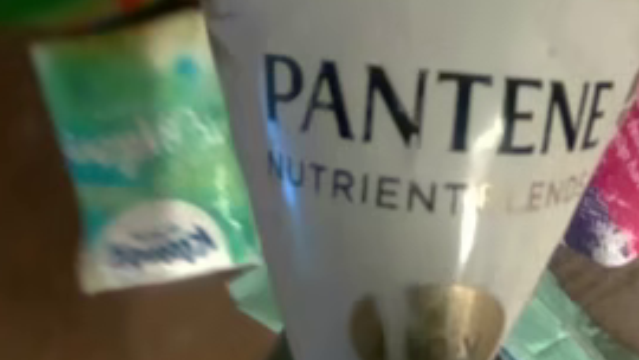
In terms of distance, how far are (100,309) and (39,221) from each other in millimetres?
34

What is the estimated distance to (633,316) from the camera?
0.806 ft

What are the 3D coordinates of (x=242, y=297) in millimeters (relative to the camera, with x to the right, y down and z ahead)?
(-22, 34, 238)

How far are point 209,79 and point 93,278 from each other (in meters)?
0.07

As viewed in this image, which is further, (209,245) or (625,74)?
(209,245)

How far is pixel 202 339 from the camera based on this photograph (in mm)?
257

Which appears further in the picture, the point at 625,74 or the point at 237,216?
the point at 237,216

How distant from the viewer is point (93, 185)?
0.720 ft

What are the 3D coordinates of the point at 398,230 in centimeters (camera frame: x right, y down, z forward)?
(0.6, 0.4, 5.6)

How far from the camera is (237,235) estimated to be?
0.22 metres

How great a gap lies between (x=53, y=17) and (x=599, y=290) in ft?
0.59

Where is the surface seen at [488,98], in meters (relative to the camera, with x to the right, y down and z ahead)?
(0.012, -0.006, 0.053)

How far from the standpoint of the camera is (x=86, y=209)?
0.22 metres

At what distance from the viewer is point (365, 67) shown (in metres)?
0.05

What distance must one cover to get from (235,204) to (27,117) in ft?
0.26

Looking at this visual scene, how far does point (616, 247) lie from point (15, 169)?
7.21 inches

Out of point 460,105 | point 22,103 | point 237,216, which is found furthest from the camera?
point 22,103

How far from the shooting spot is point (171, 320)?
25.7cm

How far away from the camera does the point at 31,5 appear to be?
0.17 meters

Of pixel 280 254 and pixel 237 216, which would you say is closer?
pixel 280 254

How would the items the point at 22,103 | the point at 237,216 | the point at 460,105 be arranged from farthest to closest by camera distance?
the point at 22,103 → the point at 237,216 → the point at 460,105

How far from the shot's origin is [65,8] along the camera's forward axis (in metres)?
0.18
